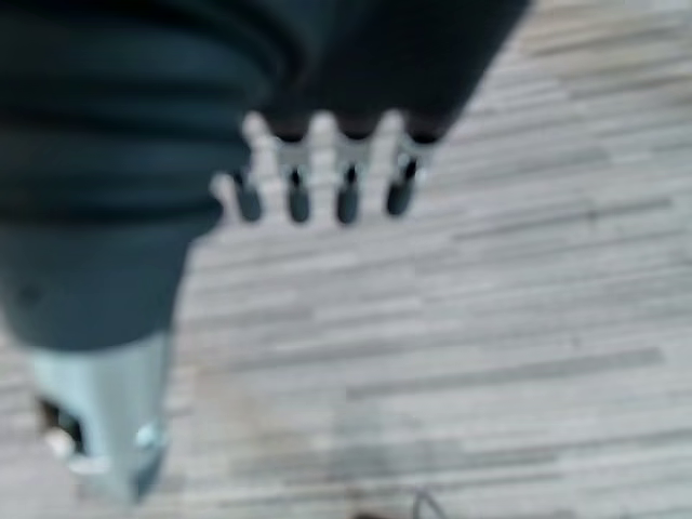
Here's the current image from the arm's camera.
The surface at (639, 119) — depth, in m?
0.825 m
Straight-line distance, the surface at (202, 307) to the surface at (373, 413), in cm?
44.1 cm
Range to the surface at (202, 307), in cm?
78.3 cm
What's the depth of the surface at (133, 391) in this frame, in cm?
10.7 cm
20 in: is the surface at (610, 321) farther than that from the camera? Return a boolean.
true
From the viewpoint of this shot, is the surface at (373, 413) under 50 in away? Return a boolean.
true
